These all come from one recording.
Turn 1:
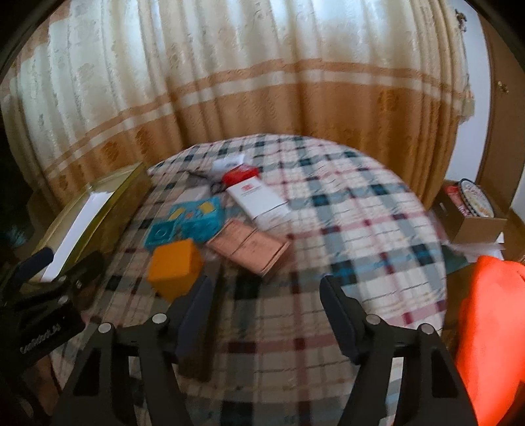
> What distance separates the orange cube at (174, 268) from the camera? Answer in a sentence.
Looking through the camera, the orange cube at (174, 268) is about 14.2 cm away.
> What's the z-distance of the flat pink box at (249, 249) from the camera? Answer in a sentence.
From the lens, the flat pink box at (249, 249) is about 17.7 cm away.
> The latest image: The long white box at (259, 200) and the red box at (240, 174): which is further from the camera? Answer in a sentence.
Comparing the long white box at (259, 200) with the red box at (240, 174), the object at greater depth is the red box.
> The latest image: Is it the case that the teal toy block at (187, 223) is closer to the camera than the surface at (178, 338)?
No.
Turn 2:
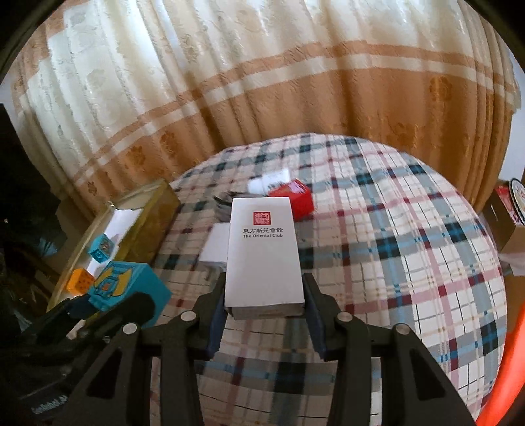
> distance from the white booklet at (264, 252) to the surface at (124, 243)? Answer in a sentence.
The distance from the white booklet at (264, 252) to the surface at (124, 243) is 19.0 cm.
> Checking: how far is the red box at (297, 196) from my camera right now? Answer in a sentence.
From where the picture was taken, the red box at (297, 196) is about 20.4 cm away.
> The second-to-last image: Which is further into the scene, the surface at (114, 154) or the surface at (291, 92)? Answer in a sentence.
Between the surface at (114, 154) and the surface at (291, 92), the more distant from the lens is the surface at (114, 154).
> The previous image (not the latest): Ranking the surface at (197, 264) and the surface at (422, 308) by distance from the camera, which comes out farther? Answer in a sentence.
Out of the surface at (197, 264) and the surface at (422, 308), the one further from the camera is the surface at (197, 264).
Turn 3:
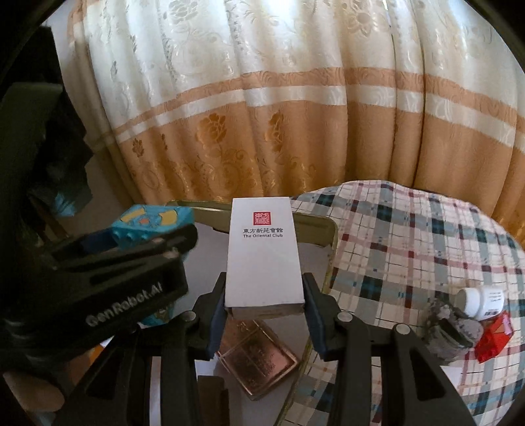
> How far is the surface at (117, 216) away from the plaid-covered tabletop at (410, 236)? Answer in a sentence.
In the real scene, the surface at (117, 216) and the plaid-covered tabletop at (410, 236) are separated by 134.8 cm, point to point.
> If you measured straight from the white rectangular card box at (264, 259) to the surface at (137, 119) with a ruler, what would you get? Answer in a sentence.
The distance from the white rectangular card box at (264, 259) to the surface at (137, 119) is 73.9 cm.
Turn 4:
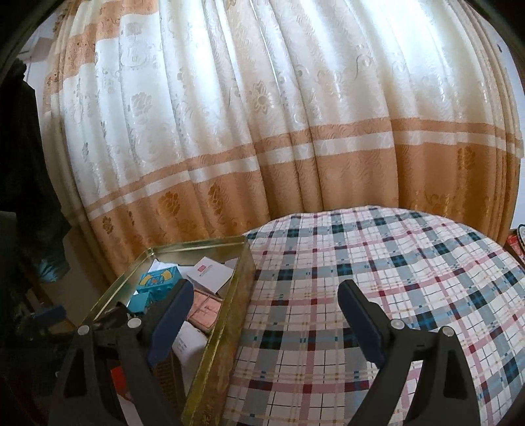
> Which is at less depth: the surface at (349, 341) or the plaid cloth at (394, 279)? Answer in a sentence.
In the depth comparison of the surface at (349, 341) and the plaid cloth at (394, 279), the closer one is the surface at (349, 341).
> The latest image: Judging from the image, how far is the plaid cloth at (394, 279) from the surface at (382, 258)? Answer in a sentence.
As the crow flies, the plaid cloth at (394, 279) to the surface at (382, 258) is 4.6 cm.
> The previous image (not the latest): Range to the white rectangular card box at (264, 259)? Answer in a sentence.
The estimated depth of the white rectangular card box at (264, 259) from the camera is 10.6 cm.
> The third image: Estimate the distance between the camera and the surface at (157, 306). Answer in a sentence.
The distance between the lens and the surface at (157, 306) is 7.0 cm.
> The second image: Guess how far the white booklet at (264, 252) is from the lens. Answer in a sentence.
The depth at the white booklet at (264, 252) is 10.9 cm.
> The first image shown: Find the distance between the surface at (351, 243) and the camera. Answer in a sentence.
In camera coordinates, the surface at (351, 243) has a depth of 17.6 cm.
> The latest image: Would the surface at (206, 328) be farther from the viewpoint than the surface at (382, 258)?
No.
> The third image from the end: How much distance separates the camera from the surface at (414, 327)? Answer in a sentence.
Looking through the camera, the surface at (414, 327) is about 10.2 cm away.
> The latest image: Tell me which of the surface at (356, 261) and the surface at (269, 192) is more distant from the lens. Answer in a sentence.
Comparing how far the surface at (356, 261) and the surface at (269, 192) are from the camera, the farther is the surface at (269, 192).
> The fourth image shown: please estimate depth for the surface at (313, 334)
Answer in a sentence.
From the look of it, the surface at (313, 334) is 17.8 cm from the camera.
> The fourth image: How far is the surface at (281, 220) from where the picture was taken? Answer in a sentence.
The depth of the surface at (281, 220) is 41.6 cm.
